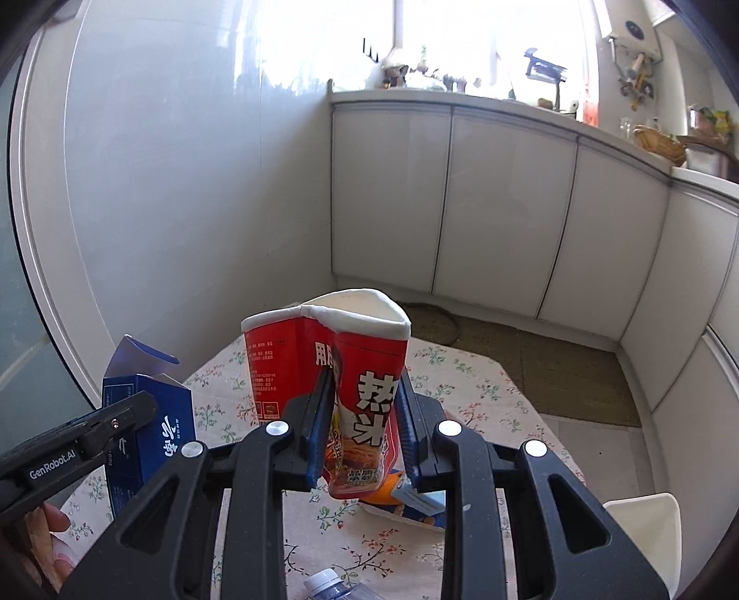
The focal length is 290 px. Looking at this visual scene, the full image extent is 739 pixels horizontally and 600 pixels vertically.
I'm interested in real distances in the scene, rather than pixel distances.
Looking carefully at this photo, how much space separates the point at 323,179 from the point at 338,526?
0.932 meters

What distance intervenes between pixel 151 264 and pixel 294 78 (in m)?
0.609

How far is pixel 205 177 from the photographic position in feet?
1.546

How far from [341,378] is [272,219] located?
71.3cm

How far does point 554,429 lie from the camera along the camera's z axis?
576 mm

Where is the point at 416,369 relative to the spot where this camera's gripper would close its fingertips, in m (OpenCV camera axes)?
(0.081, 0.061, 0.292)

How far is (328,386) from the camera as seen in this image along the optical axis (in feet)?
0.335

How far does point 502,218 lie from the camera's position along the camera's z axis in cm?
77.1

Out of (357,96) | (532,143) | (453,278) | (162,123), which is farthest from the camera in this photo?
(453,278)

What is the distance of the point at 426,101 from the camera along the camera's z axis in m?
0.673

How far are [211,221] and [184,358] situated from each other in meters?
0.302

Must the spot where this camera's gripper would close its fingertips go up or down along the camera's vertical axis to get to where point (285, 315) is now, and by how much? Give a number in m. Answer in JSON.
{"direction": "up", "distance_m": 0.031}

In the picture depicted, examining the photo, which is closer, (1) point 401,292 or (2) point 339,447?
(2) point 339,447

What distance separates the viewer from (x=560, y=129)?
55.7 centimetres

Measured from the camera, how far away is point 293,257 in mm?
850

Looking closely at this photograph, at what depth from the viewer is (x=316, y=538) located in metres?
0.212

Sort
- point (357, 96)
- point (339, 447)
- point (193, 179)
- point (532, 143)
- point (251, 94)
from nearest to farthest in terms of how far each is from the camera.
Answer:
point (339, 447), point (193, 179), point (251, 94), point (532, 143), point (357, 96)

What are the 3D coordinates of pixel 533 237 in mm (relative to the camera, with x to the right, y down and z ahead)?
(532, -210, 759)

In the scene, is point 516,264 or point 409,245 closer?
point 516,264

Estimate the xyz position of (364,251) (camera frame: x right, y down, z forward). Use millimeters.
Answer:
(5, -193, 1023)

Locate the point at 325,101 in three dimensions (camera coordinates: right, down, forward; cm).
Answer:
(-12.1, -66.2, 74.9)

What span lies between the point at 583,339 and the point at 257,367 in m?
1.134

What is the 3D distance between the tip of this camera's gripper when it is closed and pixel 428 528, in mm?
224

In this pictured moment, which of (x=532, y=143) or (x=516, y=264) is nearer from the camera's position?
(x=532, y=143)

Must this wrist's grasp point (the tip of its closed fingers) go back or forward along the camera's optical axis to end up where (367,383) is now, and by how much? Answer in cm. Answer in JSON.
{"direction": "back", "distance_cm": 4.1}

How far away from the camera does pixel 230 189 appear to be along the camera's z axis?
54.4 centimetres

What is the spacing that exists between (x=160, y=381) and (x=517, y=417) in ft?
1.384
